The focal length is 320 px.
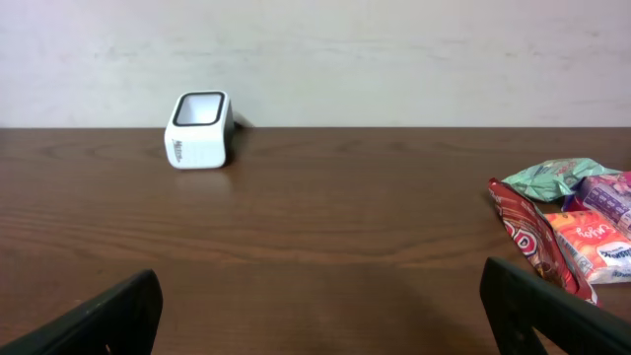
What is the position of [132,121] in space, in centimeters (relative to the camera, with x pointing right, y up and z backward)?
(-36.5, 11.0, -64.5)

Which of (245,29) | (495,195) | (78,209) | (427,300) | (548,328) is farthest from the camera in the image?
(245,29)

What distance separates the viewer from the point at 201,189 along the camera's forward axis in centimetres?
44.4

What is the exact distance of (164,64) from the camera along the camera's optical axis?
57.9 centimetres

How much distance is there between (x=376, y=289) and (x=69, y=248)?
0.33 metres

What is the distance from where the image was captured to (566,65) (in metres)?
0.53

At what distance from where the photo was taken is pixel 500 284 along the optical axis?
86 millimetres

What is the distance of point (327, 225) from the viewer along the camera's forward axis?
0.37m

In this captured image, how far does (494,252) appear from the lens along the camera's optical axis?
12.75 inches

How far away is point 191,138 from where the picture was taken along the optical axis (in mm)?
468

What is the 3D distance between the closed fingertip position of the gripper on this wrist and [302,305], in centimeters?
20.2

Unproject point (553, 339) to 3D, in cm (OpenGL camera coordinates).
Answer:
(5.2, -3.5, -6.8)

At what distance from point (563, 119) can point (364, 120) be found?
1.192ft

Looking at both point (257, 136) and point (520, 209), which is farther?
point (257, 136)

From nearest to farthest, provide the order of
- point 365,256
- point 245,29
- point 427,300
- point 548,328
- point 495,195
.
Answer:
point 548,328, point 427,300, point 365,256, point 495,195, point 245,29

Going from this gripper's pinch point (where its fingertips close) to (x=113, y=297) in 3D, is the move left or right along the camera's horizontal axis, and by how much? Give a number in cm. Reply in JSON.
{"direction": "left", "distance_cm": 4.8}

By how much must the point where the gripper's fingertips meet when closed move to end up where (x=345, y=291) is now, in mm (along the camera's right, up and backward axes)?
(30, -70, -197)

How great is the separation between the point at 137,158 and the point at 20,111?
1.139ft

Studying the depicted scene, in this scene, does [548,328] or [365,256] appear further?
[365,256]

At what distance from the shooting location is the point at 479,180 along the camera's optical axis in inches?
17.23

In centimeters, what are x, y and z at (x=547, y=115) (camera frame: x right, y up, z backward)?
(43.0, 11.0, -57.9)

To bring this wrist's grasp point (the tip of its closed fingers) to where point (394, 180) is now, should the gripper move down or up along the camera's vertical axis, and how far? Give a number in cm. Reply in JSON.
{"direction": "up", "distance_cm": 2.8}

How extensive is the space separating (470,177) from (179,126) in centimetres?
42.6

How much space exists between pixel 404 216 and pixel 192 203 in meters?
0.27

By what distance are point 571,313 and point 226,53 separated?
592mm

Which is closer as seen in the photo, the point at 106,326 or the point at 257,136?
the point at 106,326

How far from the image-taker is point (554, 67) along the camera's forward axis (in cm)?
53.6
